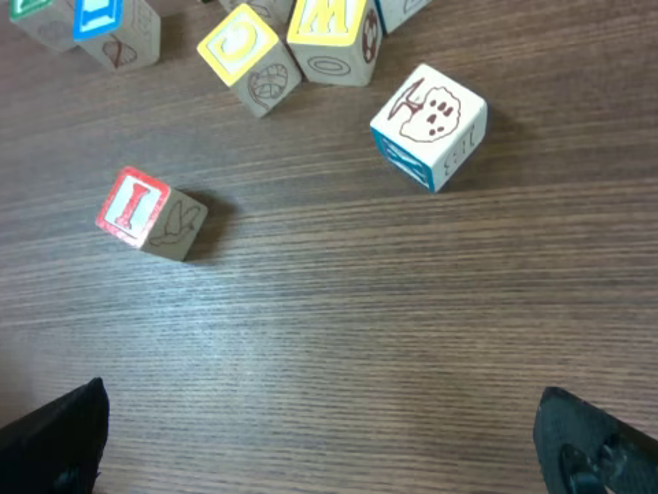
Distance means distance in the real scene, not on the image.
What's the as-the-crow-flies distance from the spot at (x=307, y=457) to the spot at (x=331, y=214)? Answer in a sentence.

The spot at (x=307, y=457) and the spot at (x=331, y=214) are 3.9 inches apart.

Which one is more distant from the lens: the spot at (x=283, y=99) or the spot at (x=624, y=389)? Answer in a sentence.

In this photo, of the spot at (x=283, y=99) and the spot at (x=624, y=389), the more distant one is the spot at (x=283, y=99).

Say the depth of the spot at (x=307, y=457). Answer in a sentence.

The camera is separated from the spot at (x=307, y=457) by 6.9 inches.

depth of the spot at (x=331, y=214)
Answer in a sentence.

The camera sees the spot at (x=331, y=214) at a depth of 7.6 inches.

What is the depth value of the spot at (x=528, y=228)? Answer in a sentence.

The z-distance from the camera to the spot at (x=528, y=228) is 6.6 inches.

Tell which is farther away: the spot at (x=318, y=187) or the spot at (x=657, y=198). Answer in a sentence.

When the spot at (x=318, y=187) and the spot at (x=657, y=198) are compared by camera distance, the farther is the spot at (x=318, y=187).

